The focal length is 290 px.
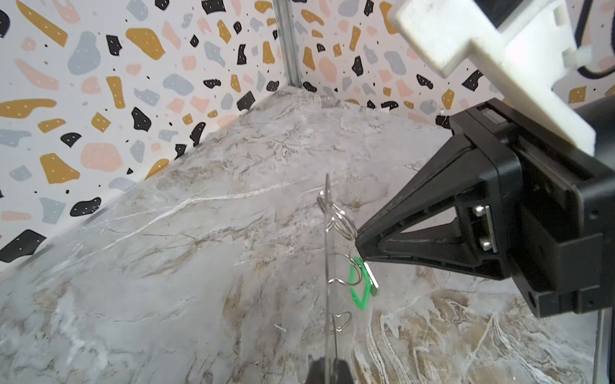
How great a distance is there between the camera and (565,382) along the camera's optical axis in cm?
25.7

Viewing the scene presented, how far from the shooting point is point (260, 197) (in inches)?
20.07

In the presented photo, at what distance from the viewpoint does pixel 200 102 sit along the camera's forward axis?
66.1cm

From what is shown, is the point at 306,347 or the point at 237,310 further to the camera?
the point at 237,310

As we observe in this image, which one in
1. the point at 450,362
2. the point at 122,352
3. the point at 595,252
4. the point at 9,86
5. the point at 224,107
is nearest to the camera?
the point at 595,252

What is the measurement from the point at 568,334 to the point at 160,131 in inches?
28.30

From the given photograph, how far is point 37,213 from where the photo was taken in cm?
50.2

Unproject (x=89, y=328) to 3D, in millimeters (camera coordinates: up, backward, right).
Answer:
(-164, -381, -275)

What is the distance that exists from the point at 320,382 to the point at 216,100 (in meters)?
0.688

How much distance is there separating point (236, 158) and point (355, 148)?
0.792 ft

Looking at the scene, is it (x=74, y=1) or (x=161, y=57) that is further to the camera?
(x=161, y=57)

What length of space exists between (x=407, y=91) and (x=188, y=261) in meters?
0.569

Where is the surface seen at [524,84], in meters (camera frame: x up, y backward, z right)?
(0.036, -0.098, 0.078)

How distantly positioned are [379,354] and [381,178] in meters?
0.282

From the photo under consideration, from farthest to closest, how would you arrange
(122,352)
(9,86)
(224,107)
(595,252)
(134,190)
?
(224,107), (134,190), (9,86), (122,352), (595,252)

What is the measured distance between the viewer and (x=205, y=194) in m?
0.534

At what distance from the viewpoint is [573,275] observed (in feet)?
0.328

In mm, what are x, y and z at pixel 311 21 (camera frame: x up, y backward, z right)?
(385, -727, 14)

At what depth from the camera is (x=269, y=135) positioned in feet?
2.107

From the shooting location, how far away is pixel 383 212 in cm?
16.0

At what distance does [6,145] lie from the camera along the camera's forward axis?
454 millimetres

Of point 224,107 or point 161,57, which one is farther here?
point 224,107

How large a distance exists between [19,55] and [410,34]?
0.556 meters
